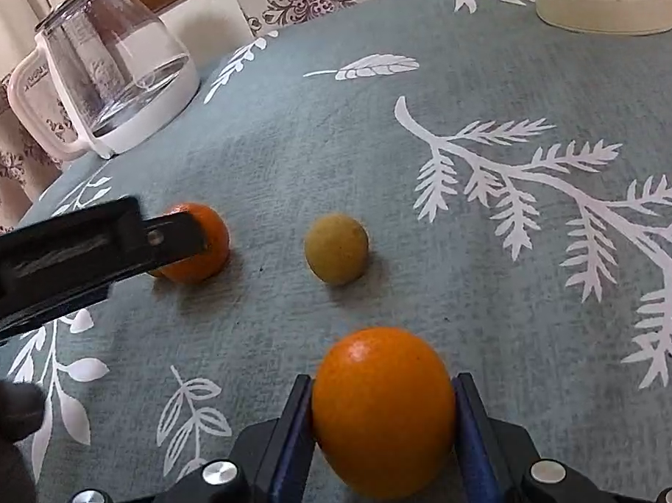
If you pan a magnifier downward starting at the photo's top edge, which of the small yellow-green fruit at (x=336, y=239) or the pink handle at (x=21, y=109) does it pass over first?
a) the small yellow-green fruit
b) the pink handle
b
Suppose the small yellow-green fruit at (x=336, y=239) and the pink handle traded spots. Would the small yellow-green fruit at (x=336, y=239) then be farther from the camera than the pink handle?
a) no
b) yes
b
If I poke the pink handle on its right side, will it slide toward the centre of the photo?
a) no
b) yes
a
If the pink handle slid into the small yellow-green fruit at (x=336, y=239), which way would the small yellow-green fruit at (x=336, y=239) get knocked from the camera's view, left or right?
a) right
b) left
a
Which direction should the small yellow-green fruit at (x=336, y=239) be pushed, toward the camera or away from the camera, so it ends up the same distance from the lens as the pink handle?
a) away from the camera
b) toward the camera
a
